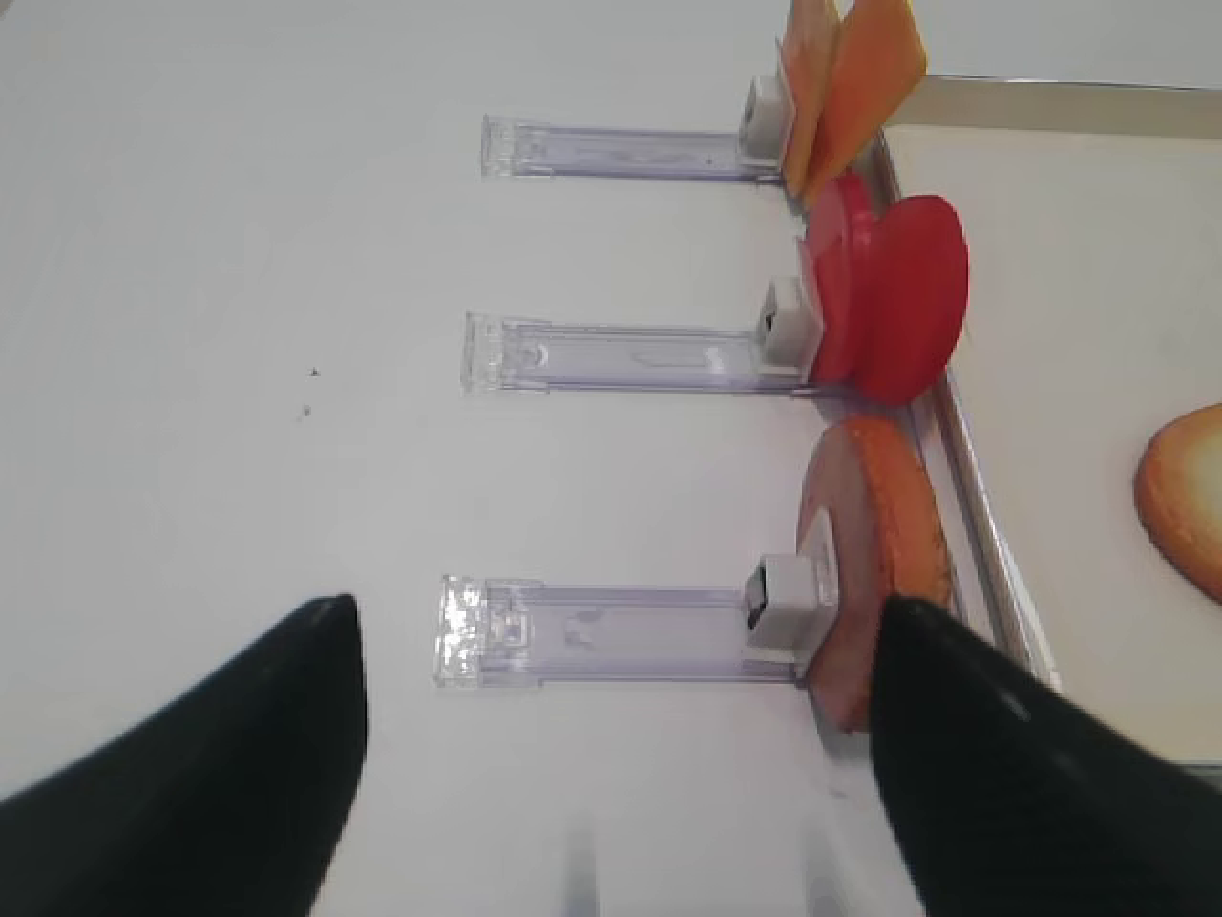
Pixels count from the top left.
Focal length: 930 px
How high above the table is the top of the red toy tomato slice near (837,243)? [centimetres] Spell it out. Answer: seven centimetres
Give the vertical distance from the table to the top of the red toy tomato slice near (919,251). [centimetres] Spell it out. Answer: eight centimetres
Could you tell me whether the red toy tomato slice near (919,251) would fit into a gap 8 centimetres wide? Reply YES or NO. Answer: YES
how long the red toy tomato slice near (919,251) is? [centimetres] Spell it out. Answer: eight centimetres
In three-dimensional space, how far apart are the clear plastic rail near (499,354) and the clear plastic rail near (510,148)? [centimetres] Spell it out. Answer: fourteen centimetres
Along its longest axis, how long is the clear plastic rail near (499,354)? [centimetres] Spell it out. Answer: thirteen centimetres
